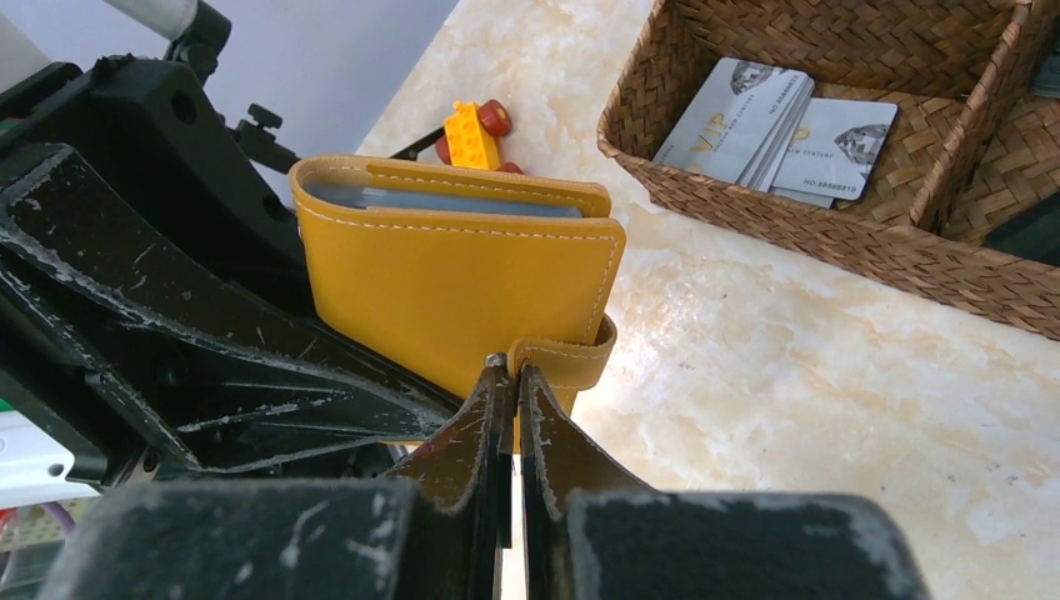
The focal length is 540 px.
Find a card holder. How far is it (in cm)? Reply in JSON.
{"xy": [450, 286], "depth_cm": 12.7}
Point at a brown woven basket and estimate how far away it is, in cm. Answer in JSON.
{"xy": [940, 56], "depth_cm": 23.4}
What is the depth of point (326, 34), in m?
0.53
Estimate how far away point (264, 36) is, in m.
0.50
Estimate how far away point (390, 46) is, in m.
0.57
